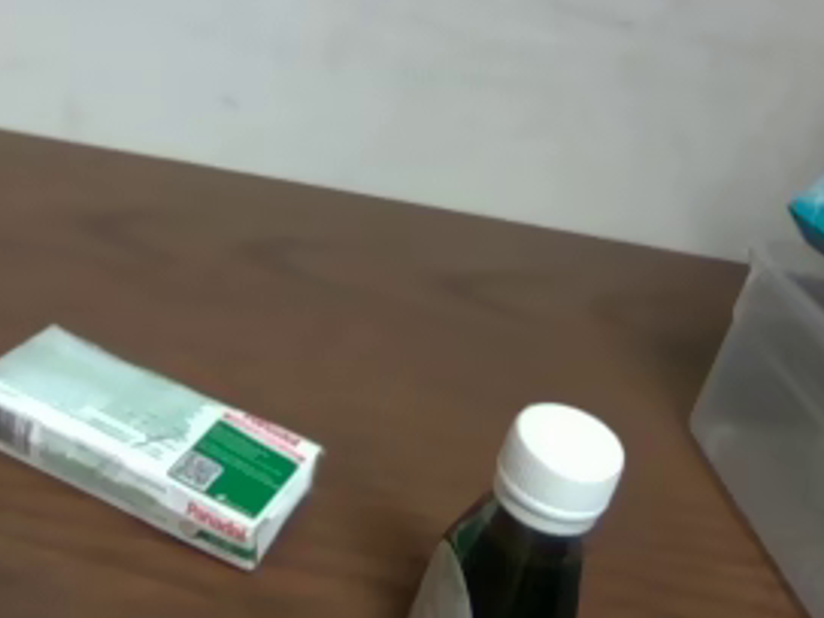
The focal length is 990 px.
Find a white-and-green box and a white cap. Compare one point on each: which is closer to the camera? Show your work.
White-and-green box: pixel (195, 465), depth ≈ 33.5 cm
White cap: pixel (558, 465), depth ≈ 24.3 cm
Compare the depths: 24.3 < 33.5
Answer: white cap
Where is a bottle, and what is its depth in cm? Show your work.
Position in the image: (492, 616)
Edge pixels: (430, 560), (573, 617)
Span in pixels = √((573 − 430)² + (617 − 560)²) = 154 px
Actual span ≈ 4.2 cm
Depth = focal length × actual span ÷ span in pixels = 990 × 4.2 ÷ 154 = 27.0 cm
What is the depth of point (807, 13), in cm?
59.2
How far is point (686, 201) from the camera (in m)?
0.657
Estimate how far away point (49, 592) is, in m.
0.311
